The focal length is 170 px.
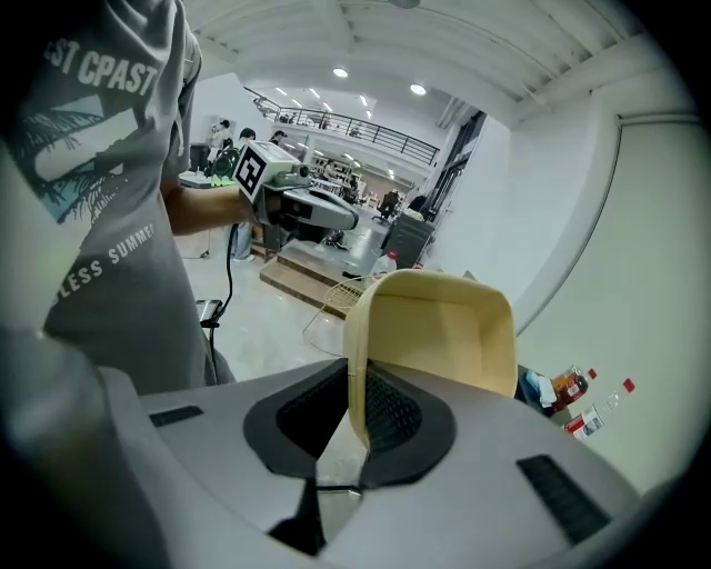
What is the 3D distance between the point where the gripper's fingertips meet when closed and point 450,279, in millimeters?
101

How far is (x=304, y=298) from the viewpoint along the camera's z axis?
1758mm

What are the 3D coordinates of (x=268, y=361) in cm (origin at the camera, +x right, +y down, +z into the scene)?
(-67.0, 61.1, 111.7)

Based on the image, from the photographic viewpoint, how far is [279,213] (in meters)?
0.205

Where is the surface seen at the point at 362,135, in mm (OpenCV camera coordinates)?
(220, -5493, 5156)

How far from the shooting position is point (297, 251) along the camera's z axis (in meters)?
2.203

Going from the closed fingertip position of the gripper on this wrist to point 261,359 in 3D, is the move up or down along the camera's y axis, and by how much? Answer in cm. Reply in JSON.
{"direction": "down", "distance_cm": 54.1}

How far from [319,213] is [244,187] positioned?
0.381 ft

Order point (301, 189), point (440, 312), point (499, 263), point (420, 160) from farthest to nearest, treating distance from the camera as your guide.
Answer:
point (420, 160) → point (499, 263) → point (301, 189) → point (440, 312)

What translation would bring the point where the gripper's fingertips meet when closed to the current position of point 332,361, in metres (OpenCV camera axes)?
(-0.008, -0.003, -0.009)

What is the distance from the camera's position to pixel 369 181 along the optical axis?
5.668m

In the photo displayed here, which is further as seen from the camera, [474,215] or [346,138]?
[346,138]

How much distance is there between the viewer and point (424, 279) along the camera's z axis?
0.408ft

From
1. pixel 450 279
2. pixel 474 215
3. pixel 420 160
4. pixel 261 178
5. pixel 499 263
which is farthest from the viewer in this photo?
pixel 420 160

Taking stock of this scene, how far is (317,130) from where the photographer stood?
16.857ft

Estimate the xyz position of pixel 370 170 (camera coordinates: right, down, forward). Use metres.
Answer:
(0.500, -4.059, 5.525)

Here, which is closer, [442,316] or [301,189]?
[442,316]

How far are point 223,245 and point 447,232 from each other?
128.31 inches

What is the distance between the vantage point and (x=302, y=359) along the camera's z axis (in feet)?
4.089

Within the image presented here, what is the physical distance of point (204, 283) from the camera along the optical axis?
55.44 inches

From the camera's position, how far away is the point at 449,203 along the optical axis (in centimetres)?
255.3

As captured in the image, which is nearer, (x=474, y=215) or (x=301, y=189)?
(x=301, y=189)

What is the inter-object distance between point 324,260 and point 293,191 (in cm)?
208.2

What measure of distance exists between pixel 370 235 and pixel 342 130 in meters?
5.016

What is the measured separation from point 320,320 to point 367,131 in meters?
6.944

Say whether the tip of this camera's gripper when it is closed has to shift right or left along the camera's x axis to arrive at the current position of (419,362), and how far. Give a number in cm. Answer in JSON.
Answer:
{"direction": "right", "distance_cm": 6.3}

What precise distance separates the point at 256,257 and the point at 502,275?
8.711 ft
